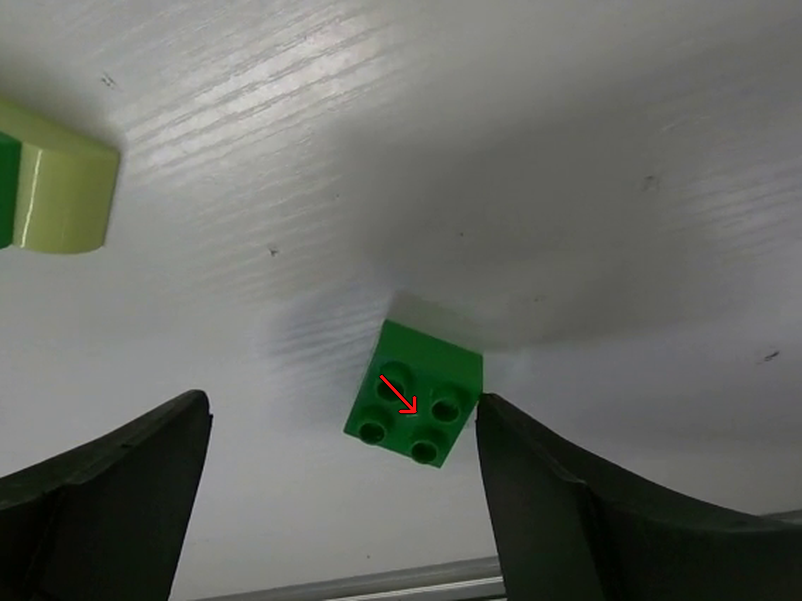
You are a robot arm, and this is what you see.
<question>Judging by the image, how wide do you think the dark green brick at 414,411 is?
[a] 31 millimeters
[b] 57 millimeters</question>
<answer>[a] 31 millimeters</answer>
